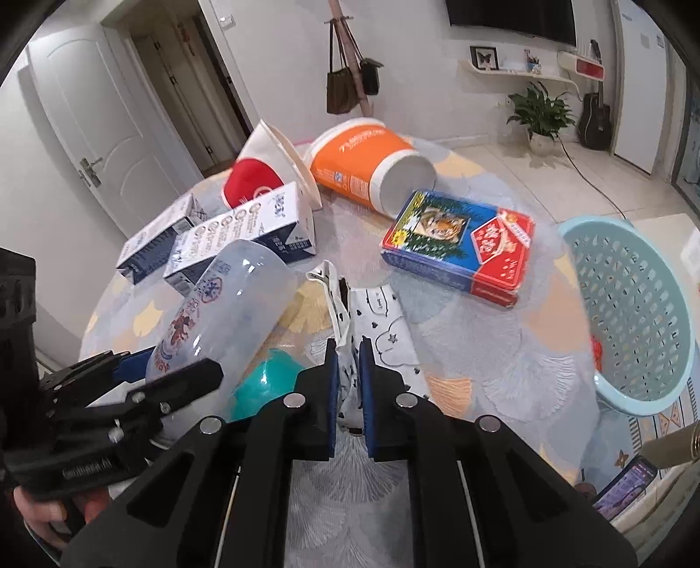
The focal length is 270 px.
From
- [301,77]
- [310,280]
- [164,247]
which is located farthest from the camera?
[301,77]

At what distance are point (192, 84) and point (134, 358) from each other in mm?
3219

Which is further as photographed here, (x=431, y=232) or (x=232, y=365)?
(x=431, y=232)

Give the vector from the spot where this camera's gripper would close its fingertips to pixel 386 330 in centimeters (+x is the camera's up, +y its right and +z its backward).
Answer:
(1.1, 1.8, -1.7)

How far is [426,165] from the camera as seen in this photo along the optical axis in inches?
7.01

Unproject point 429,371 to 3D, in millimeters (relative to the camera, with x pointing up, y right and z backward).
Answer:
(-45, 41, -131)

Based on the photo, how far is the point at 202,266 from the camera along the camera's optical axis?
0.188 m

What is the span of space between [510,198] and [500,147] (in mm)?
1835

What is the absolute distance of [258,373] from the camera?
0.420 ft

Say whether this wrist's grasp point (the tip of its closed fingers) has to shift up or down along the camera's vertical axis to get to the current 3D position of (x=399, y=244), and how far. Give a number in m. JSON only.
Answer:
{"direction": "up", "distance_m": 0.061}

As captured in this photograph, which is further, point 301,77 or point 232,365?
point 301,77

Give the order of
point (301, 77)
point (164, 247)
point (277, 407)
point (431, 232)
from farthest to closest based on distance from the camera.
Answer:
1. point (301, 77)
2. point (164, 247)
3. point (431, 232)
4. point (277, 407)

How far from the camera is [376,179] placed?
6.74 inches

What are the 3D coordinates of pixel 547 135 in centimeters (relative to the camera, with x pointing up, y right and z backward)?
(97.5, 128.9, -120.5)

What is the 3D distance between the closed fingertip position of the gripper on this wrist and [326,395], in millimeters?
46

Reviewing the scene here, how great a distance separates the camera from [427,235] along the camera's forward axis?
15.9cm

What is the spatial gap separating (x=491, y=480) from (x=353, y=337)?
0.349 ft

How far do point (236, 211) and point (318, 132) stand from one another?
1590 mm

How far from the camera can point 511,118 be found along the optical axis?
1.315 meters

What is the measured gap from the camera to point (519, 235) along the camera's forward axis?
0.450ft

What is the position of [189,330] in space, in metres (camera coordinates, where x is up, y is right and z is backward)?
(-0.026, -0.089, -0.128)

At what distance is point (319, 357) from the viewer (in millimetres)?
153

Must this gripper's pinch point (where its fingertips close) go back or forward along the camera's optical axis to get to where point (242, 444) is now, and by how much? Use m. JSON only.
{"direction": "back", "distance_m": 0.066}

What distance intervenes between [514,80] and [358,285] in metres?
1.981

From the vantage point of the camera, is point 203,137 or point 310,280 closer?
point 310,280

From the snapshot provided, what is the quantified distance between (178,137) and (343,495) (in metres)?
2.524

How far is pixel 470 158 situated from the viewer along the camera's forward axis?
1.465 metres
